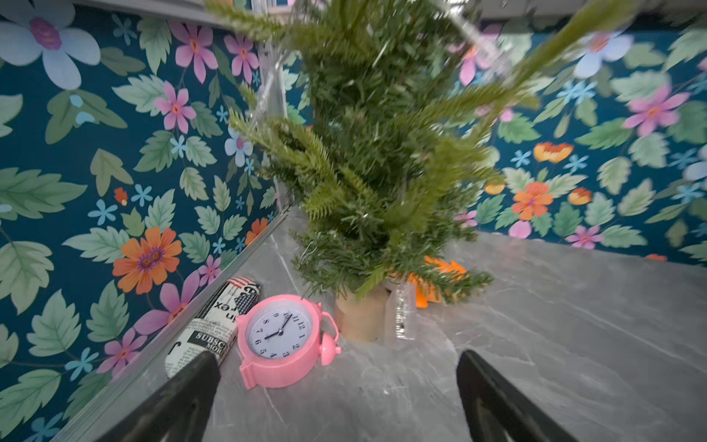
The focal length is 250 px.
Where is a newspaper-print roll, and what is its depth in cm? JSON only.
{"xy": [215, 325], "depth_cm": 32.5}
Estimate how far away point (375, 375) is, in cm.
30.6
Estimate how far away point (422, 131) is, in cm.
16.5
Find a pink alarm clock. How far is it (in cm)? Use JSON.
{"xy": [280, 336], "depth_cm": 32.0}
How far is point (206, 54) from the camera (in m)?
0.42
